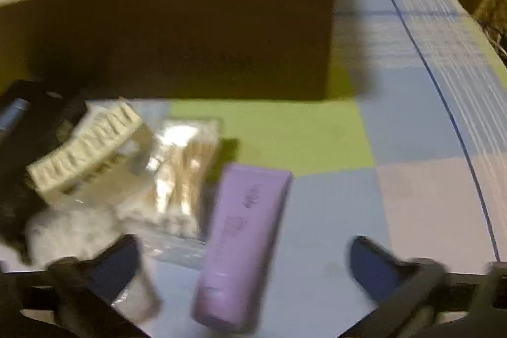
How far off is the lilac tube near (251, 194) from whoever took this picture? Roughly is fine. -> 0.22 m
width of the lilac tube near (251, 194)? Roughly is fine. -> 0.03 m
